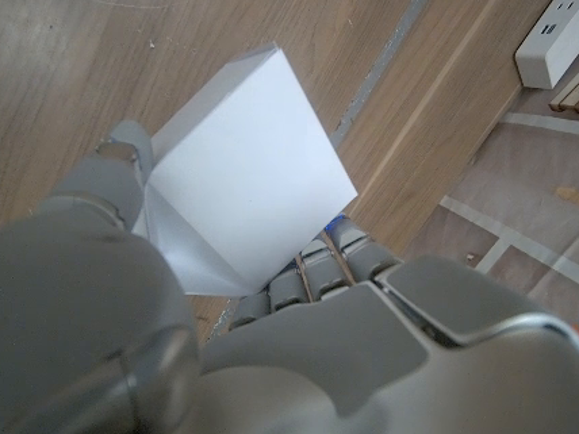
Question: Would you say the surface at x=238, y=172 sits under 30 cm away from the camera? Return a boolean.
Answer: True

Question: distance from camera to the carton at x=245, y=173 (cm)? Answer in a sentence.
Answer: The camera is separated from the carton at x=245, y=173 by 11.6 cm.

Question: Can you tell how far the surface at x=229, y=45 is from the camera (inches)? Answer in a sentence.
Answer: From the viewpoint of this photo, the surface at x=229, y=45 is 12.0 in away.

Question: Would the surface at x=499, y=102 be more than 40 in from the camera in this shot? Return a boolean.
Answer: False

